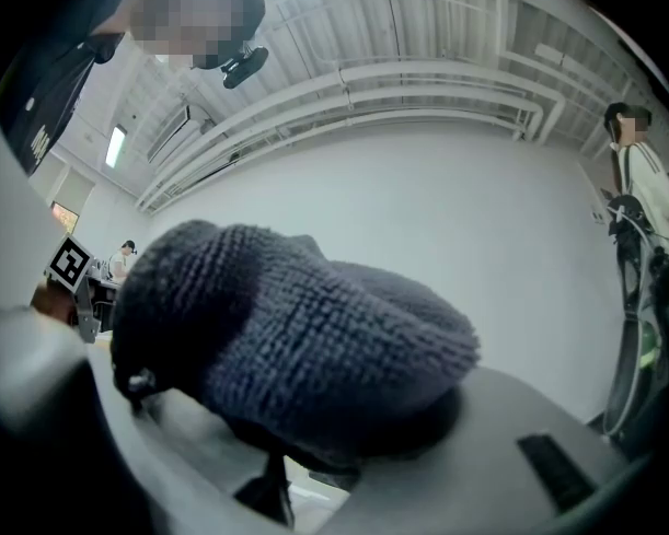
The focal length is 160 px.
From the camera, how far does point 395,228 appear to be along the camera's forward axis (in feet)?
2.624

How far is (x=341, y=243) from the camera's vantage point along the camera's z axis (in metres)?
0.869

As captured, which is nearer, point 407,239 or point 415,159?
point 407,239

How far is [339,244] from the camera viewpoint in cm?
87.0

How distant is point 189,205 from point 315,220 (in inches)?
79.73

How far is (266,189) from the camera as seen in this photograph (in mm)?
1220

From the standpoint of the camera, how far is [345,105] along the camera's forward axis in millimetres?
865

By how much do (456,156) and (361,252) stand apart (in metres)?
0.913

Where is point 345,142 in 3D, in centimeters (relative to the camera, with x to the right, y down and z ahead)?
(8.4, -98.5, 111.1)

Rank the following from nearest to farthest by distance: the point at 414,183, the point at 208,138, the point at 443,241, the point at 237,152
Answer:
the point at 443,241
the point at 414,183
the point at 208,138
the point at 237,152

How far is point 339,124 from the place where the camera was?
98.5 cm

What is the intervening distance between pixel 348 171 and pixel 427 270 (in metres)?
0.803

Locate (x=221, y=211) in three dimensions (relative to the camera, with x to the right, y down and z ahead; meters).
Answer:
(-1.078, -0.522, 1.355)

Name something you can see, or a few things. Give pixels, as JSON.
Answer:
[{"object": "dark blue knitted cloth", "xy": [287, 334]}]

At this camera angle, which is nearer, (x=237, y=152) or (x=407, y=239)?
(x=407, y=239)

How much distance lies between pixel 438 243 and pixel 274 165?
144.2 centimetres

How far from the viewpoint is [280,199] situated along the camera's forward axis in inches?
44.34

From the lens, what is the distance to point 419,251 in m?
0.731
